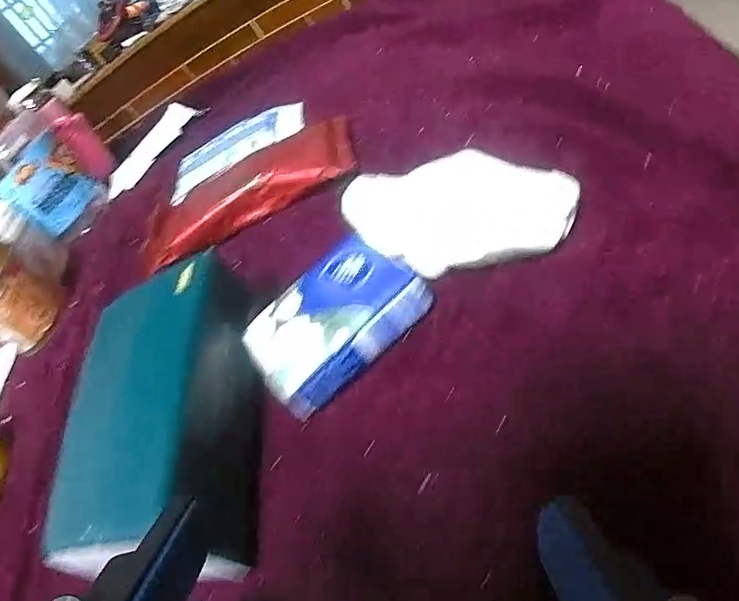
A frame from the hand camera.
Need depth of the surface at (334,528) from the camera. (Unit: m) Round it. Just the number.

0.18

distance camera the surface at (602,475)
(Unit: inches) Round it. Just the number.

6

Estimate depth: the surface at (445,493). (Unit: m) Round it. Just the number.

0.17

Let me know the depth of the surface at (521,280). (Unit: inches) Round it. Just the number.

8

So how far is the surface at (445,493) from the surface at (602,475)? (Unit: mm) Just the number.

54

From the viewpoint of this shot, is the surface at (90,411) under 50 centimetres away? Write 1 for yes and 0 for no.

1

